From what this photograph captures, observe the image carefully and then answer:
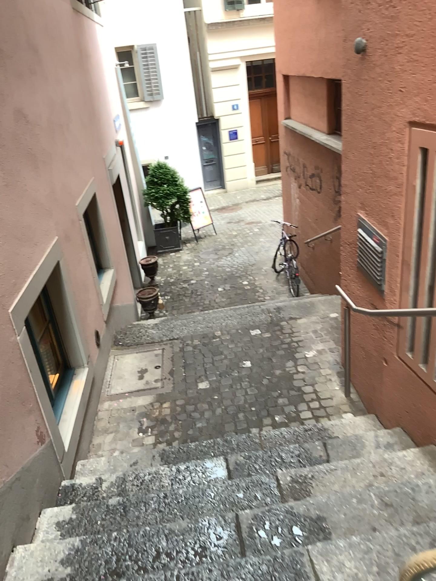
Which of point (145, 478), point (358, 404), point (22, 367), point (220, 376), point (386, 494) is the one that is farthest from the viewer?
point (220, 376)

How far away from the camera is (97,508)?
2465mm

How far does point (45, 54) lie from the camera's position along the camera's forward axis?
4082 mm

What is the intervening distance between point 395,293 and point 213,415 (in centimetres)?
172

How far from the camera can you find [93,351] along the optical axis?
4.36 m

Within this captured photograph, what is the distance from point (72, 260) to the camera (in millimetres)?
4004

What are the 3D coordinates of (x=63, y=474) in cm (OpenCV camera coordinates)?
(-95, 117, 300)

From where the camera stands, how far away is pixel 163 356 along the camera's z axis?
4781mm

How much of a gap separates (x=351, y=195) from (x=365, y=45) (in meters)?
0.91

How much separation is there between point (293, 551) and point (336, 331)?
117 inches

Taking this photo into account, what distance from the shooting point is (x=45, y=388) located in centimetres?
332

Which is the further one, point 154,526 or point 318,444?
point 318,444

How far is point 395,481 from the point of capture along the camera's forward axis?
2324 mm

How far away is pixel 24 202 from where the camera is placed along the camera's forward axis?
2990mm

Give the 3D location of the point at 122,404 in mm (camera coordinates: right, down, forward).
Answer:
(-782, 993, 4023)

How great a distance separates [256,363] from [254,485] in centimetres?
197

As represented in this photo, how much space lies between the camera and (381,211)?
277cm

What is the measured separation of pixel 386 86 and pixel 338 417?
7.08ft

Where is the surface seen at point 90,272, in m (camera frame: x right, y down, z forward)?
(-1.22, -0.11, 4.68)

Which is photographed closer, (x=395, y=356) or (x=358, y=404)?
(x=395, y=356)

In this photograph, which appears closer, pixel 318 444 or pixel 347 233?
pixel 318 444

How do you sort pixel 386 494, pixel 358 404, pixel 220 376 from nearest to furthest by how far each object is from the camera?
pixel 386 494 < pixel 358 404 < pixel 220 376

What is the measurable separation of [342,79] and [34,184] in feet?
7.07
